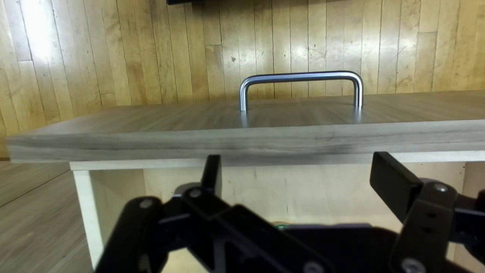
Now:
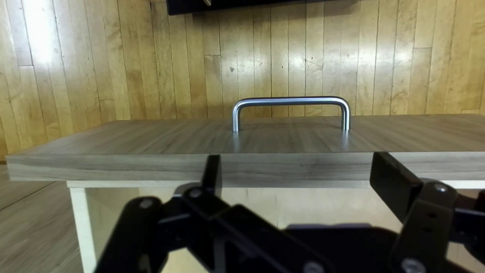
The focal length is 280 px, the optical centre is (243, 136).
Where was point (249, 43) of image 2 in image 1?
[250, 31]
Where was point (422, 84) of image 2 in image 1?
[427, 70]
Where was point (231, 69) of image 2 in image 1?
[233, 58]
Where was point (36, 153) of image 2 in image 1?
[37, 134]
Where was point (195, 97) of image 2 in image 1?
[197, 88]
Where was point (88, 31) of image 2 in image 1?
[86, 24]
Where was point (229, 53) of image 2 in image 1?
[230, 43]
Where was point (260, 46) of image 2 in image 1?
[262, 35]
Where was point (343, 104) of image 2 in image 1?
[356, 79]
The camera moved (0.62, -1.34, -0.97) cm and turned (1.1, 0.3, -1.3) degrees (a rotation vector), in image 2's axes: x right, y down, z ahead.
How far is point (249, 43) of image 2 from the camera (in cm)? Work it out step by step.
Same point in image 1: (250, 31)
Lens distortion: small
Corrected for the turn = (250, 31) rotated by (-1.1, -0.3, 1.3) degrees = (251, 37)
Parallax in y = 37 - 43 = -6 px, too small to triangulate
Depth ≈ 96.0 cm
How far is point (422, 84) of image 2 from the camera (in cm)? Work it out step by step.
Same point in image 1: (427, 70)
Lens distortion: small
Corrected for the turn = (427, 70) rotated by (-1.1, -0.3, 1.3) degrees = (426, 80)
Parallax in x = 426 - 422 = 4 px, too small to triangulate
Depth ≈ 94.6 cm
